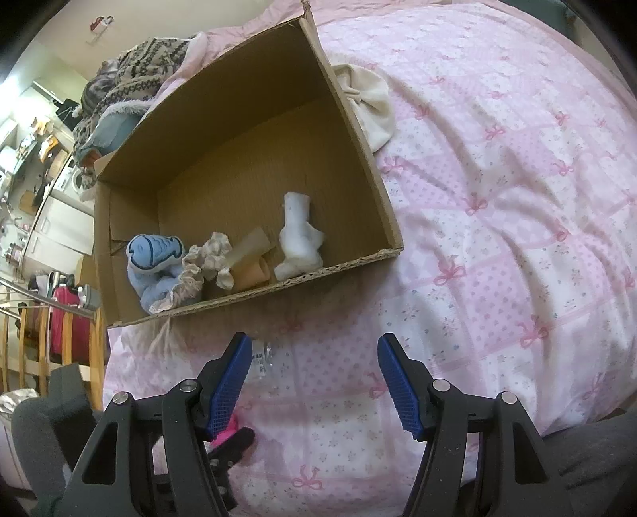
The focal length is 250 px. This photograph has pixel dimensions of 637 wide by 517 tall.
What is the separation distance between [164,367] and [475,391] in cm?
31.1

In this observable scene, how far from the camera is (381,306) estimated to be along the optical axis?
0.169 m

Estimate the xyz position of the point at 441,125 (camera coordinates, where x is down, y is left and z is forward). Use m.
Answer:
(-0.161, -0.134, 0.201)

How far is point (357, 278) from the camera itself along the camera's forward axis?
0.608 feet

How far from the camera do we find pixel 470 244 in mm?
159

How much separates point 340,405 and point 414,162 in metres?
0.225

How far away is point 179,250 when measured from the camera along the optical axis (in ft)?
0.736

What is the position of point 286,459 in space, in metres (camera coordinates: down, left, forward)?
(0.143, 0.024, 0.151)

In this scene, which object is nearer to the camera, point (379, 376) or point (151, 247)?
point (379, 376)

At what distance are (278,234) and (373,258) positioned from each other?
0.134 m

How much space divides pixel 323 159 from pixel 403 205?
8.1 cm

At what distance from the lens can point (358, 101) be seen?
215 mm

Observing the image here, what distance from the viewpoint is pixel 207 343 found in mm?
227

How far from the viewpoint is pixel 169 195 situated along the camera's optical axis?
272 mm

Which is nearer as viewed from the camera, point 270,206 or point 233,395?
point 233,395

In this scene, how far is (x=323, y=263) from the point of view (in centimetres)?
20.1

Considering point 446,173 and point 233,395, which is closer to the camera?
point 233,395

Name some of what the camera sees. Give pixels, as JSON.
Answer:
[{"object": "box", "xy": [350, 131]}, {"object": "pink toy", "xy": [226, 431]}]
